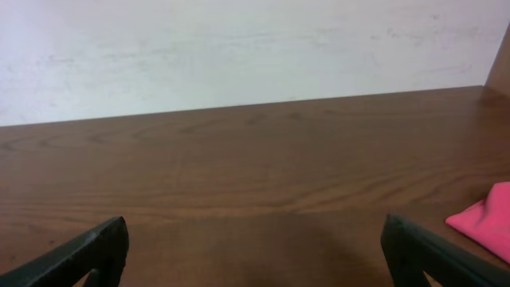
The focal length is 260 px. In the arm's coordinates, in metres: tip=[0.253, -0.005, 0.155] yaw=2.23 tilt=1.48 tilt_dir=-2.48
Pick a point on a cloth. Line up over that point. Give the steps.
Cloth: pixel (482, 222)
Where the gripper would land: below the image
Offset right in the image ≈ 0.219 m
Offset up in the image ≈ 0.123 m
Image right, in the arm's axes = (cos(yaw), sin(yaw)) = (cos(2.23), sin(2.23)) = (-0.612, 0.790)
Image up, in the arm's axes = (-sin(yaw), cos(yaw)) = (-0.790, -0.612)
Move = offset right × image right + offset up × image up = 0.219 × (-0.612, 0.790) + 0.123 × (-0.790, -0.612) = (-0.231, 0.098) m
New position = tip + move = (0.253, -0.005) + (-0.231, 0.098) = (0.022, 0.093) m
Length of the move = √((-0.231)² + 0.098²) = 0.251 m
Lined up before the move (within 0.02 m)? 0.251 ≥ 0.02, so no
